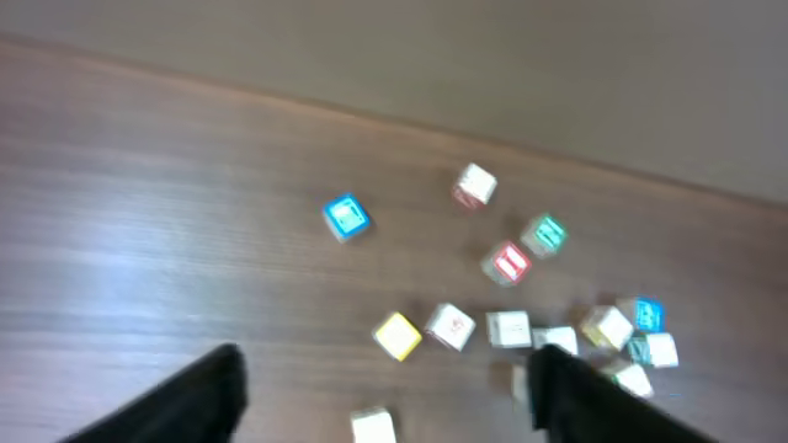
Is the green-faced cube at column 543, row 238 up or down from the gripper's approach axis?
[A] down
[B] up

A

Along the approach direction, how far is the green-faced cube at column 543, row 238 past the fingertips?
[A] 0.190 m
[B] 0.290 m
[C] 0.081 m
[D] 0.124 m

B

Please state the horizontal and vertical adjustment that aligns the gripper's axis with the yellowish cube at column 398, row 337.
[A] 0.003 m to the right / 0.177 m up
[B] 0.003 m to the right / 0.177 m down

B

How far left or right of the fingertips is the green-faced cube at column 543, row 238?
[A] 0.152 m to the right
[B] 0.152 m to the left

A

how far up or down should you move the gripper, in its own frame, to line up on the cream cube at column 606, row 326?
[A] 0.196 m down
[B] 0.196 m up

A

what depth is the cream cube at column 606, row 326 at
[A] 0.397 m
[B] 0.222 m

A

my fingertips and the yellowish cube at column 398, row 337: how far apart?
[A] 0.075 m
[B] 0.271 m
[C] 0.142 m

B

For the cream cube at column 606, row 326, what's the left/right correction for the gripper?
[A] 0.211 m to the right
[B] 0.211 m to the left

A

